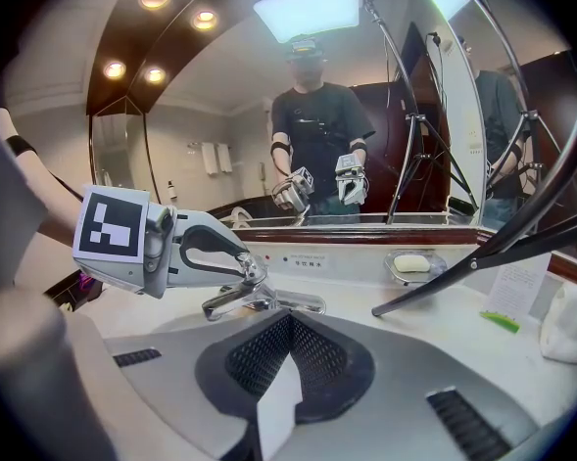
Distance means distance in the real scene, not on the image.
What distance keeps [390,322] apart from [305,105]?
980 millimetres

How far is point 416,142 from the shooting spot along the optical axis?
0.370 metres

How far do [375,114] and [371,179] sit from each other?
0.580 metres

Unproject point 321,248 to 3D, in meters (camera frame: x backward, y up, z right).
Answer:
(-0.307, -0.037, 0.071)

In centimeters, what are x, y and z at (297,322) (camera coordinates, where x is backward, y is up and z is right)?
(-9.3, -6.4, 0.6)

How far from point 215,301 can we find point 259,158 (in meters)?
1.970

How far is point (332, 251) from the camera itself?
0.982ft

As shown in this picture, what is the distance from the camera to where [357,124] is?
2.051ft

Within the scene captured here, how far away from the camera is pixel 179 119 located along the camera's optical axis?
1188 mm

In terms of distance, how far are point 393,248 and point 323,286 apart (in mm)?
169

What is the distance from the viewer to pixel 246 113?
1.666 m

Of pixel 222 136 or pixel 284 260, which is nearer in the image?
pixel 284 260

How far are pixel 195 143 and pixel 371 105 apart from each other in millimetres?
1813

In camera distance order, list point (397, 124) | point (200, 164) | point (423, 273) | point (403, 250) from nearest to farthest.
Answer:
point (423, 273)
point (403, 250)
point (397, 124)
point (200, 164)

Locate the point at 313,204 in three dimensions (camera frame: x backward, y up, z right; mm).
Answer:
(-890, 163, 156)

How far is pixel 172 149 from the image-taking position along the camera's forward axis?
1.184m

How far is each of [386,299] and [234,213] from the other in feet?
5.528

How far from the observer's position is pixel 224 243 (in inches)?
7.84

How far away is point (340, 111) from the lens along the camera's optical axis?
63.5 centimetres

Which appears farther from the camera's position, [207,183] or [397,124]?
[207,183]

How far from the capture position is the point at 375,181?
1.129 m

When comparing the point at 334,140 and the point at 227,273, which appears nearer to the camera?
the point at 227,273

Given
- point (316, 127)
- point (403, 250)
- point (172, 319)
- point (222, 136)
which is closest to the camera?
point (403, 250)
